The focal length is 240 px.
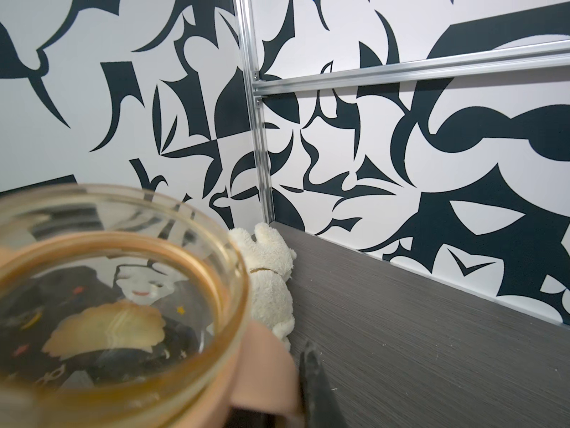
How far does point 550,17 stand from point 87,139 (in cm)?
77.9

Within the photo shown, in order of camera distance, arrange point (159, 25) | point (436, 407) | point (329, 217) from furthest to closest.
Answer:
1. point (329, 217)
2. point (159, 25)
3. point (436, 407)

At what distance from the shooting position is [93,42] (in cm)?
45.4

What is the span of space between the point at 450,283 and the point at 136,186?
0.753m

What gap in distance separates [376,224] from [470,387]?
13.94 inches

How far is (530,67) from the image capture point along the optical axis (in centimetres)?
33.8

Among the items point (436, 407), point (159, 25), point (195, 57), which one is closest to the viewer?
point (436, 407)

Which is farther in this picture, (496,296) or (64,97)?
(496,296)

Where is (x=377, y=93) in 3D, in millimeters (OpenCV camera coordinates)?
(201, -243, 513)

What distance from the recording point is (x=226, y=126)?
2.282 feet

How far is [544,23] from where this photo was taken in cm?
33.0

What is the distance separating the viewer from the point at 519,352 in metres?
0.374

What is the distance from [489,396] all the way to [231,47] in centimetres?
85.5

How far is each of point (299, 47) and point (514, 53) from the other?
16.58 inches

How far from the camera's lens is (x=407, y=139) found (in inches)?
19.95

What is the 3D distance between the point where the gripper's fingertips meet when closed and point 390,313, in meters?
0.446

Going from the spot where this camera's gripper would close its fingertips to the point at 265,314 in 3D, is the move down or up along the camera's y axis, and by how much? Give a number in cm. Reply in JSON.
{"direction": "down", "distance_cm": 10.7}

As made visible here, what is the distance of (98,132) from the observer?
1.603ft

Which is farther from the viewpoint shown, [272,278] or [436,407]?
[272,278]

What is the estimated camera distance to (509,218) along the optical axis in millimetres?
432

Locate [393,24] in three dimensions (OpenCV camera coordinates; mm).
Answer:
(205, -334, 447)

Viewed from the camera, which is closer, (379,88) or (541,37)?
(541,37)

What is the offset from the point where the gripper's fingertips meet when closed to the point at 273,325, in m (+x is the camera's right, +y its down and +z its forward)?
(-0.024, 0.128, 0.319)

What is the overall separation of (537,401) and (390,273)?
0.940 feet

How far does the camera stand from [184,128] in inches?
23.98

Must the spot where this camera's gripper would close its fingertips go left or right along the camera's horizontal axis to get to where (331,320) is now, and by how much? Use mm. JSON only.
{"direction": "right", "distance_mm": 88}

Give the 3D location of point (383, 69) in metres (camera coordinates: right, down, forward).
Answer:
(0.194, -0.264, 0.465)
